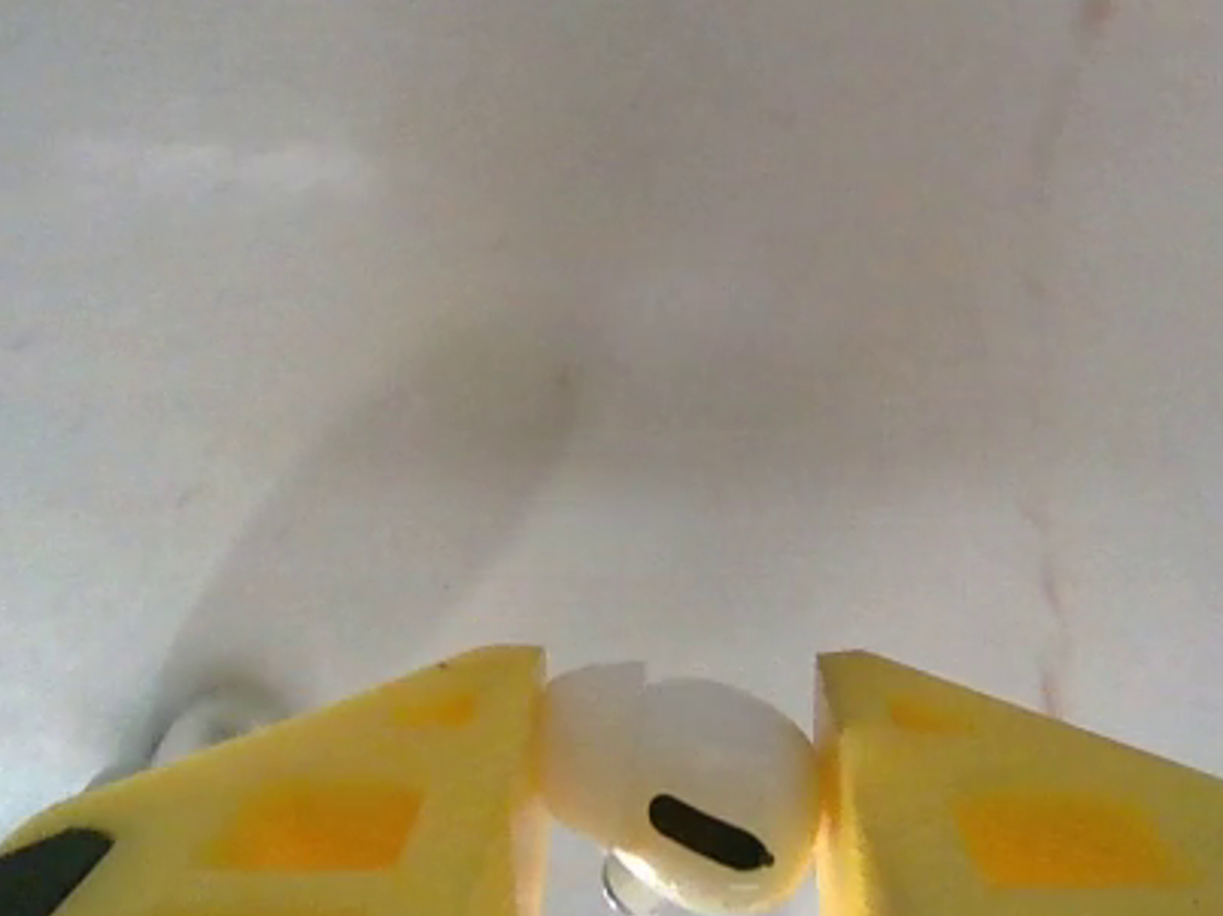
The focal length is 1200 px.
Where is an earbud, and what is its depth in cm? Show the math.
Position in the image: (684, 774)
Endpoints: (672, 902), (687, 681)
Apparent span = sqrt((687 - 672)**2 + (902 - 681)**2) = 222 px
Actual span ~ 1.5 cm
Depth = focal length * actual span / apparent span = 1200 * 1.5 / 222 = 8.1 cm
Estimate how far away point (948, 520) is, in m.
0.106
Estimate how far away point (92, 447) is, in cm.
10.2
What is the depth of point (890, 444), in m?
0.101
